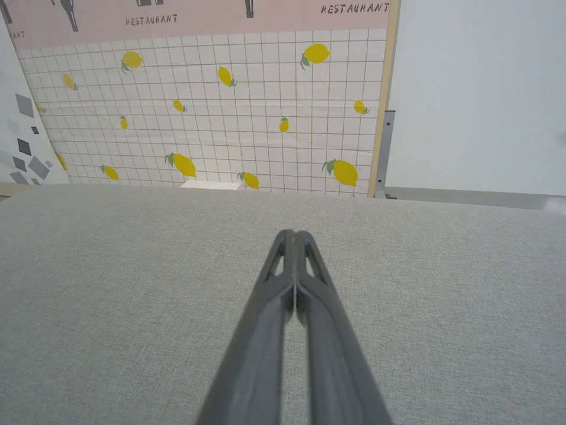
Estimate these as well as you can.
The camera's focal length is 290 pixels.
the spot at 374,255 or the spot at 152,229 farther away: The spot at 152,229
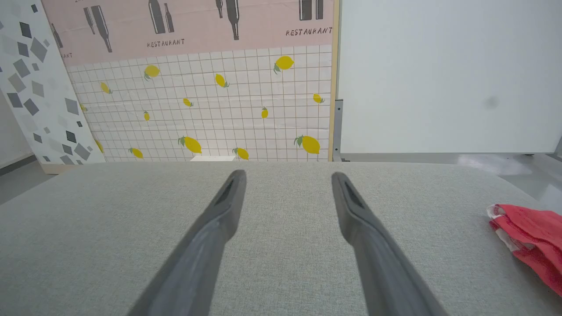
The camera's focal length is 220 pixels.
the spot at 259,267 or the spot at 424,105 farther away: The spot at 424,105
